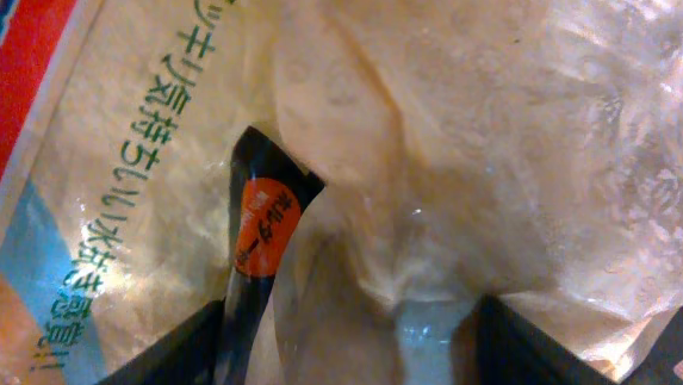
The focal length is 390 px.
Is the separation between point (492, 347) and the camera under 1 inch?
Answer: No
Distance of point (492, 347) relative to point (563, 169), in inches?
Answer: 1.6 inches
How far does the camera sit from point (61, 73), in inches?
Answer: 2.6 inches
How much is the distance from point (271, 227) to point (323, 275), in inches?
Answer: 0.6 inches
